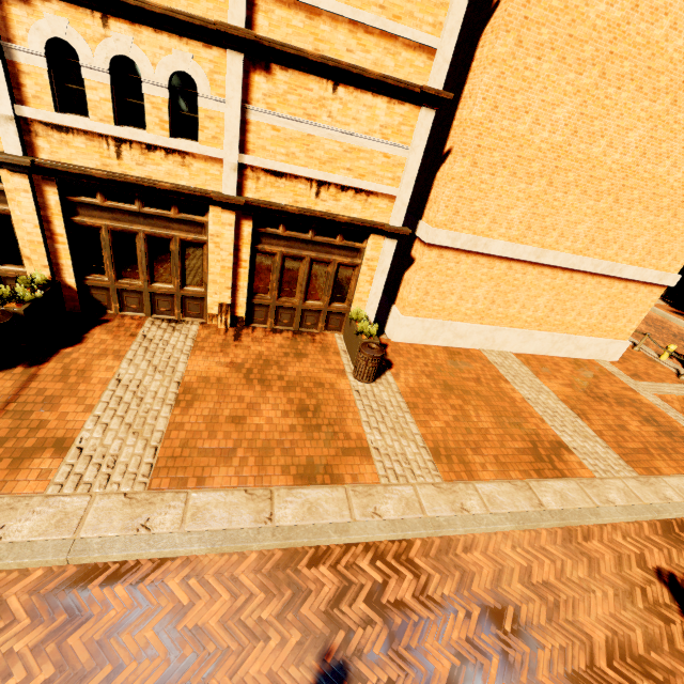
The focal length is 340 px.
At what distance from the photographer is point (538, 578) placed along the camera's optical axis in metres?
5.35

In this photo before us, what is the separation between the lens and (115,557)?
14.2 feet

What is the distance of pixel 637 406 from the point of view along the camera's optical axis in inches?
413

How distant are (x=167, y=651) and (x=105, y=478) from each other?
2494 millimetres

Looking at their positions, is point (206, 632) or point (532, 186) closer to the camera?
point (206, 632)

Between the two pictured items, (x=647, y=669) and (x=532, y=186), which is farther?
(x=532, y=186)

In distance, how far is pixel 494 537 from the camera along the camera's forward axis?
580 cm

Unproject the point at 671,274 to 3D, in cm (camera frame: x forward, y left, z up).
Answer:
(1125, -1085, 223)

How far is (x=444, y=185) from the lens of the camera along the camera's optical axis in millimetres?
8602

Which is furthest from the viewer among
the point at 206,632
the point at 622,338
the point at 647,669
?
the point at 622,338

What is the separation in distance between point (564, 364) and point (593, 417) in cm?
290

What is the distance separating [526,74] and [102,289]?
434 inches

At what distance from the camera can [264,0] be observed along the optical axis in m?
6.11

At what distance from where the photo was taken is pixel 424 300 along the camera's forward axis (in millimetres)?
10195

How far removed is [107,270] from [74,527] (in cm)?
601

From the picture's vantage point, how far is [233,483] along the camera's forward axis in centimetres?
548

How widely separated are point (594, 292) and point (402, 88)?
8.92 meters

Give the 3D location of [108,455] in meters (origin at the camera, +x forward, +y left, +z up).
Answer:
(5.40, 3.69, -1.80)

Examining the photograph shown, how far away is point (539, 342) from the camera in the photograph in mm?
11844

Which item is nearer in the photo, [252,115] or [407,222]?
[252,115]

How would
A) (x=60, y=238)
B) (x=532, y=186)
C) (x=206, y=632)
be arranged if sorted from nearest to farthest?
1. (x=206, y=632)
2. (x=60, y=238)
3. (x=532, y=186)

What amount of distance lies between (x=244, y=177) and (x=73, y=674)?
26.7ft

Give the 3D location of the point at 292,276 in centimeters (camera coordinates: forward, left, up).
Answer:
(928, 135, 178)
